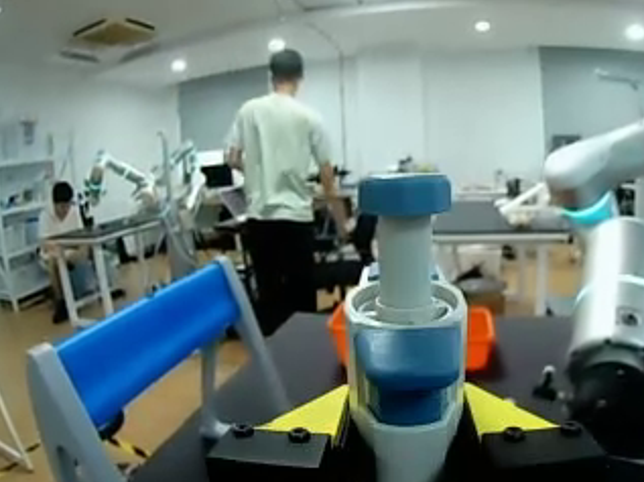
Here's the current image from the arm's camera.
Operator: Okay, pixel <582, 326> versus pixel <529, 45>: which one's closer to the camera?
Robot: pixel <582, 326>
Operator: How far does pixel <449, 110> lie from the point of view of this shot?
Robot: roughly 5.15 metres
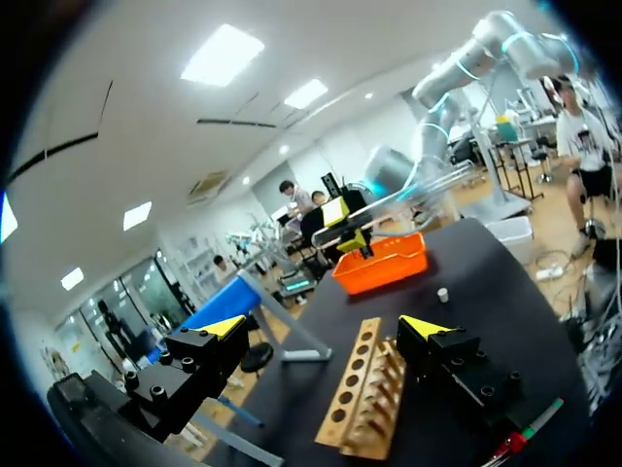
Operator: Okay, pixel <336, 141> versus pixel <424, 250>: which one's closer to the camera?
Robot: pixel <424, 250>
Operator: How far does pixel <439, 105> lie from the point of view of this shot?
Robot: roughly 0.47 metres
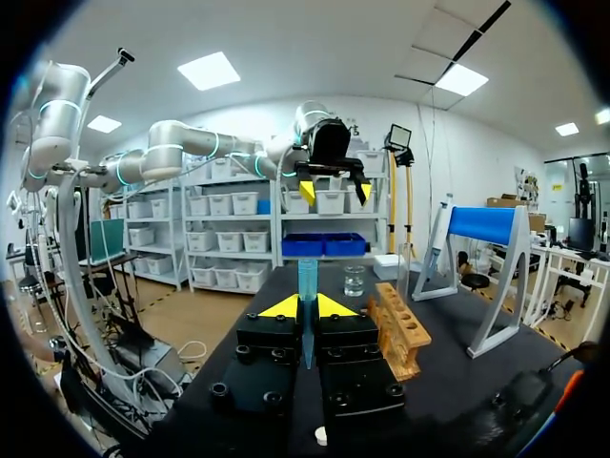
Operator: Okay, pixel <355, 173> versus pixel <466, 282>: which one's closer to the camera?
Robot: pixel <355, 173>
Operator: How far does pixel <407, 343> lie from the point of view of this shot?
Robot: roughly 0.22 metres
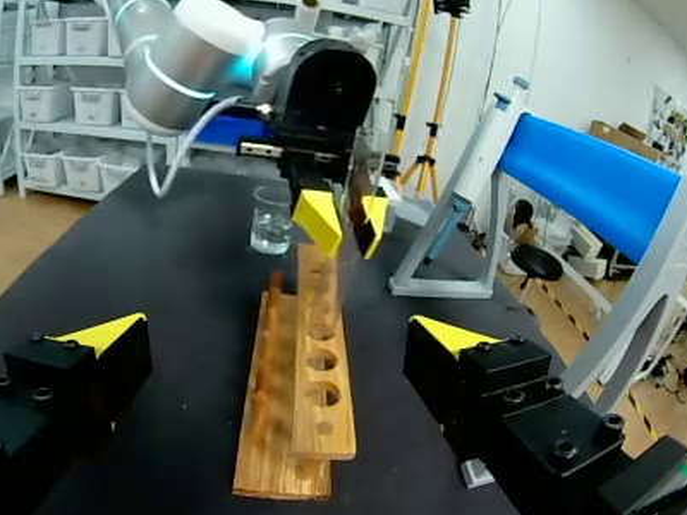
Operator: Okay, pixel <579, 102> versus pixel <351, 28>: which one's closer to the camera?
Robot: pixel <351, 28>
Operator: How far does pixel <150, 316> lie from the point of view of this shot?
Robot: roughly 0.34 metres
